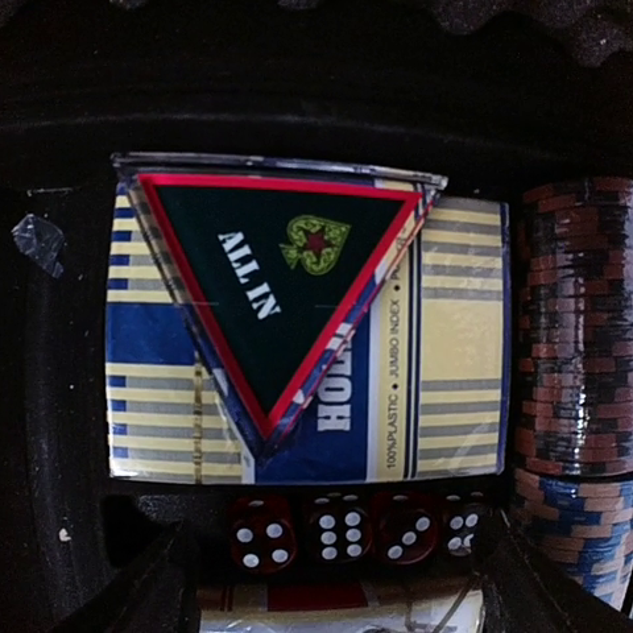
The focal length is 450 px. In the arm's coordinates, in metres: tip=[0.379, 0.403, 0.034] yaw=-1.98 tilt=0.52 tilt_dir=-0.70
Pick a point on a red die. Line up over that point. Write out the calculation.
Red die: pixel (264, 546)
Going straight down, the gripper lands at: (336, 540)
Error right in the image ≈ -0.016 m
Error up in the image ≈ 0.000 m
Image right, in the arm's axes = (cos(yaw), sin(yaw)) = (cos(-1.98), sin(-1.98)) = (-0.398, -0.917)
Image up, in the arm's axes = (-sin(yaw), cos(yaw)) = (0.917, -0.398)
Move = error right × image right + error up × image up = -0.016 × (-0.398, -0.917) + 0.000 × (0.917, -0.398) = (0.006, 0.015) m
New position = tip + move = (0.379, 0.403) + (0.006, 0.015) = (0.385, 0.418) m
Distance to move = √(0.006² + 0.015²) = 0.016 m
Already lined up (within 0.02 m)? 0.016 < 0.02, so yes
